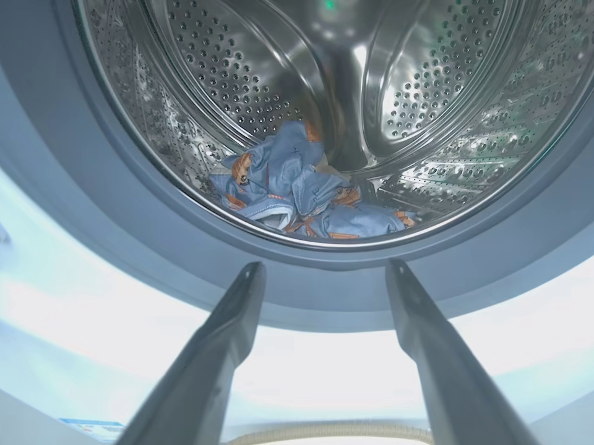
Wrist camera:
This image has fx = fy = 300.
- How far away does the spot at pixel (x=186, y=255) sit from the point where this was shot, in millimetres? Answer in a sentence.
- The spot at pixel (x=186, y=255) sits about 203 millimeters away.
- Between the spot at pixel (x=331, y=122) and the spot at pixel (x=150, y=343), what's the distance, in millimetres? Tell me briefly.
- Close to 365 millimeters.
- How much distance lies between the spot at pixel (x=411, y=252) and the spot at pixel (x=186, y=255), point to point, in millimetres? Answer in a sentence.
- The distance is about 162 millimeters.
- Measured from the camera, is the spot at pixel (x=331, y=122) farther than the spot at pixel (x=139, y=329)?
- yes
